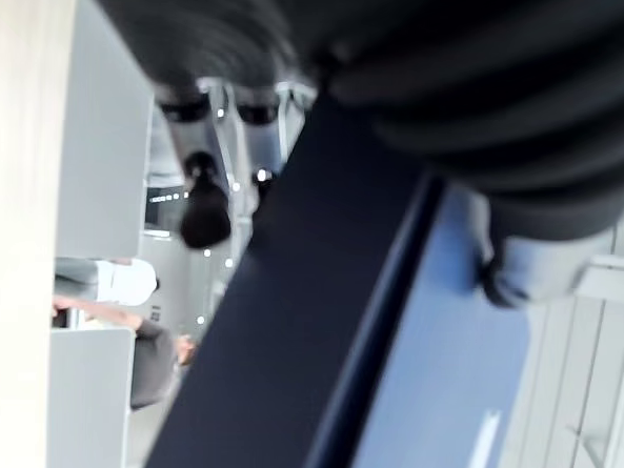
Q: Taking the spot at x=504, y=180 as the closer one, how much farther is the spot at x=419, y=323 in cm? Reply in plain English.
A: The spot at x=419, y=323 sits 3.0 centimetres further back.
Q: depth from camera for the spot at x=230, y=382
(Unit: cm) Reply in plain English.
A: Close to 8.2 centimetres.
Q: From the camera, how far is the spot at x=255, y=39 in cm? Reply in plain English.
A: 5.9 centimetres, roughly.
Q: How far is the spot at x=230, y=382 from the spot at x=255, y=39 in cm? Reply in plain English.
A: It's about 7.8 centimetres.
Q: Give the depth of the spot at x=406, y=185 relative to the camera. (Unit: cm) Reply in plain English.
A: About 7.8 centimetres from the camera.
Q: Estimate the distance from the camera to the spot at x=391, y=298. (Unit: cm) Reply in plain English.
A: I'd estimate 7.9 centimetres.
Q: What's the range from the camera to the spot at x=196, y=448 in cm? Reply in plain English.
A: The spot at x=196, y=448 sits about 8.0 centimetres away.
